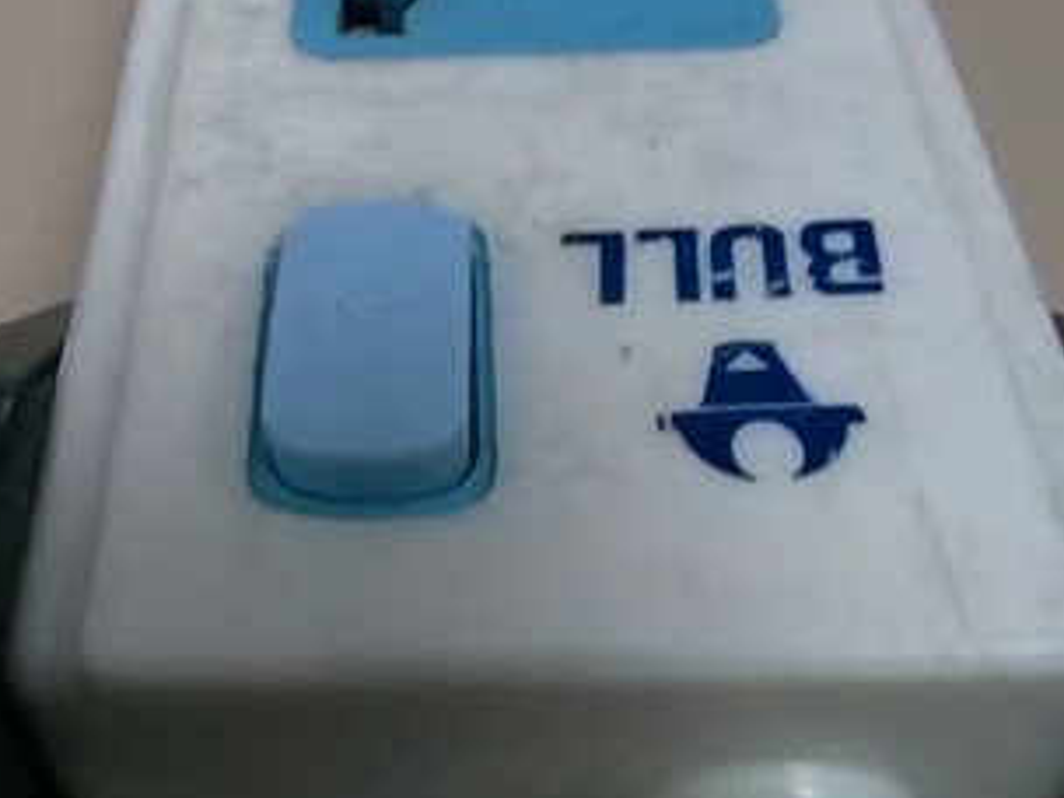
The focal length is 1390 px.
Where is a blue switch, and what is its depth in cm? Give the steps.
Location: (376, 351)
Opposite edges: (260, 353), (481, 353)
Size in pixels = 481 - 260 = 221 px
Physical size ≈ 1.1 cm
Distance from the camera = focal length · physical size / size in pixels = 1390 · 1.1 / 221 = 6.9 cm
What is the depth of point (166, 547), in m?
0.07
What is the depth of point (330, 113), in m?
0.09
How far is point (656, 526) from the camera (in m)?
0.07
